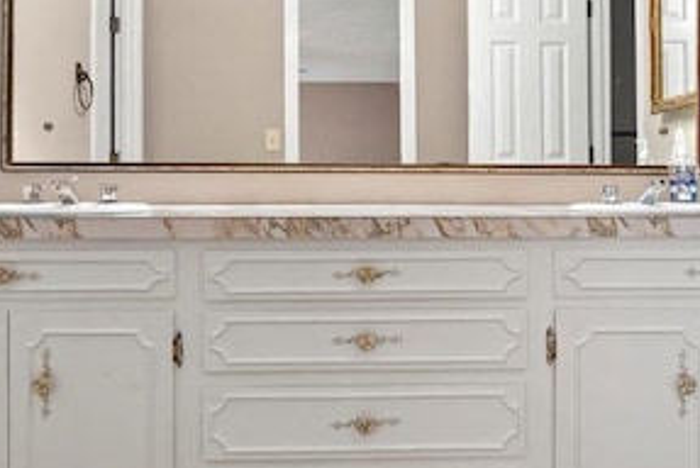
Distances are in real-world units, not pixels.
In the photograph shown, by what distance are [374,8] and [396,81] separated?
212mm

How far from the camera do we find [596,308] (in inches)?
74.1

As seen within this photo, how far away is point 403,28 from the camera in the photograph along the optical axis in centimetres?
242

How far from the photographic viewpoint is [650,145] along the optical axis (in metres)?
2.48

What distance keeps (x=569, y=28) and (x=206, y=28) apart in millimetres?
1018

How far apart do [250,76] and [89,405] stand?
1014 millimetres

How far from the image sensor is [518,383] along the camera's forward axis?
6.18 ft

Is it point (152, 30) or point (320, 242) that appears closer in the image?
point (320, 242)

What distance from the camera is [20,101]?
2461 millimetres

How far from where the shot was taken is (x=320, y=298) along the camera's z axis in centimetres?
186

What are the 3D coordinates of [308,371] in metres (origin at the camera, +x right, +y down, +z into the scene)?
(-0.09, 0.29, 1.87)

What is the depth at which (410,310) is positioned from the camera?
187cm

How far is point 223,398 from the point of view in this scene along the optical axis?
1869mm

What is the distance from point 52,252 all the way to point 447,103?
1.15 meters

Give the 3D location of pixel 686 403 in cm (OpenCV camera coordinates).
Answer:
(71, 36, 189)

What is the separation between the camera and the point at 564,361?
1884 millimetres

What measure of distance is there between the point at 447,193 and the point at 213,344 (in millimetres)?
901

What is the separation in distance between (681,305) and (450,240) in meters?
0.51

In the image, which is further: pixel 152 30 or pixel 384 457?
pixel 152 30

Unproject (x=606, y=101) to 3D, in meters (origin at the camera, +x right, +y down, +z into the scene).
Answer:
(0.73, -0.38, 2.48)
